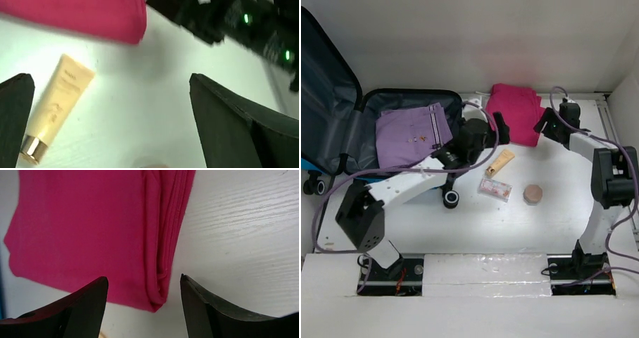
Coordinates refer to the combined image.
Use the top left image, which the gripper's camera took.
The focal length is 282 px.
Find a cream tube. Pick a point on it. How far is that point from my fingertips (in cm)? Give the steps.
Where the fingertips would meet: pixel (111, 79), depth: about 14.9 cm
Cream tube: pixel (57, 105), depth: about 34.8 cm
Forward = object depth - fingertip depth = 34.8 - 14.9 = 19.9 cm
Right of the fingertips: about -7.5 cm
Down from the fingertips: about 5.5 cm
Straight-line distance = sqrt(forward^2 + right^2 + down^2) = sqrt(19.9^2 + (-7.5)^2 + 5.5^2) = 22.0 cm
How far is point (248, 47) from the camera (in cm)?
31.7
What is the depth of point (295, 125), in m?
0.079
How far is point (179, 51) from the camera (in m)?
0.501
